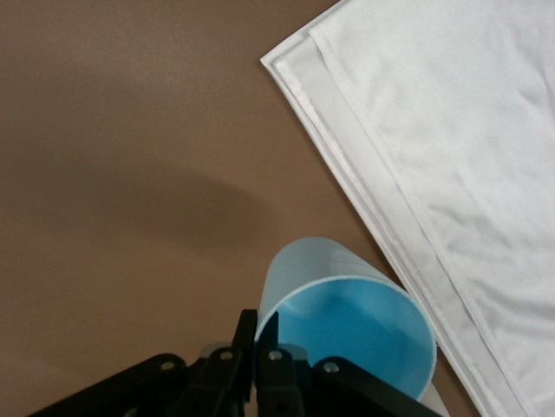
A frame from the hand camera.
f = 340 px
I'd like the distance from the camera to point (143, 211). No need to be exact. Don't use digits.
Thirty-two centimetres

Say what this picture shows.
The picture shows a black gripper at a pale cup with a blue interior, beside a white cloth on a brown surface.

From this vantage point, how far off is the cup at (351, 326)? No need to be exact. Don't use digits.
Twenty centimetres

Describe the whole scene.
A pale cup with a light blue inside lies tipped on a plain brown surface, with the black fingers of a gripper at its rim. A folded white cloth covers the right side of the view. A soft shadow falls across the otherwise empty surface on the left.

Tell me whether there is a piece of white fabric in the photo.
Yes, there is a piece of white fabric in the photo.

